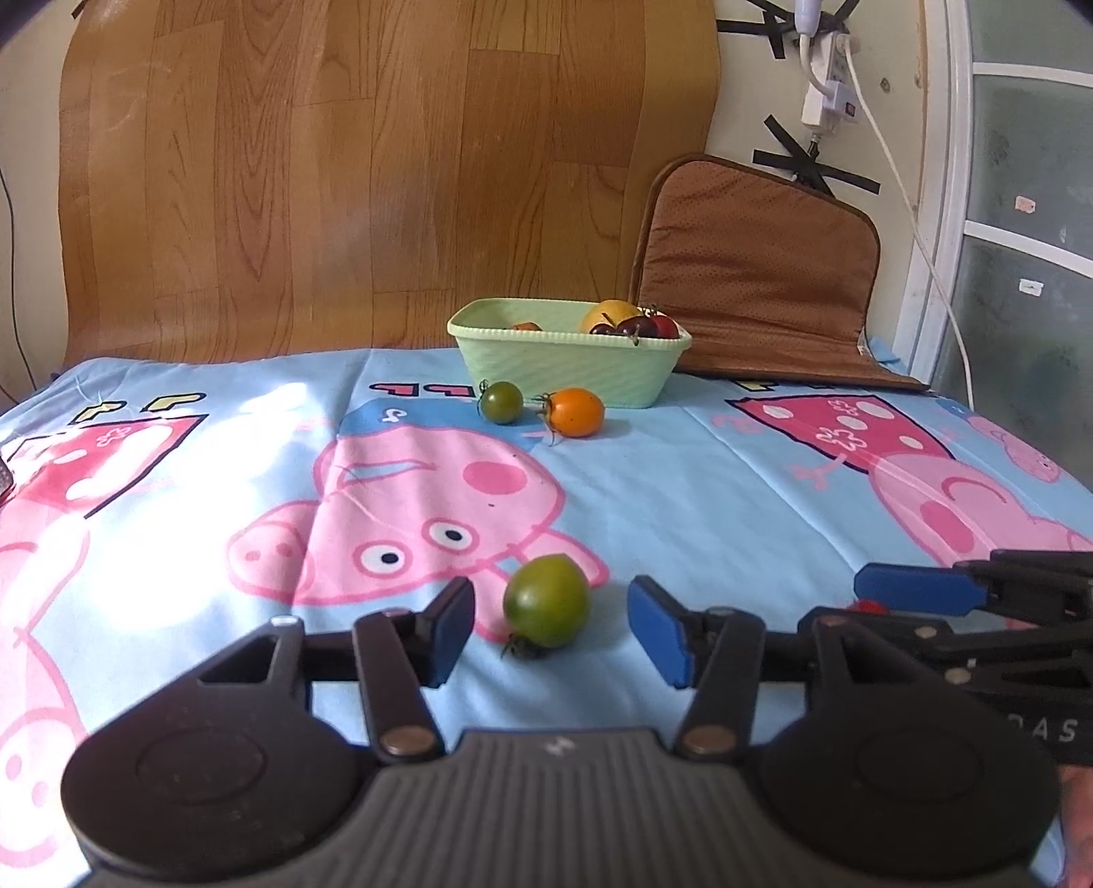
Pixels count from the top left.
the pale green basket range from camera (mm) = 338
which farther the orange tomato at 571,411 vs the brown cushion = brown cushion
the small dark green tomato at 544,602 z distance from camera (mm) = 138
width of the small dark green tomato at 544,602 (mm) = 26
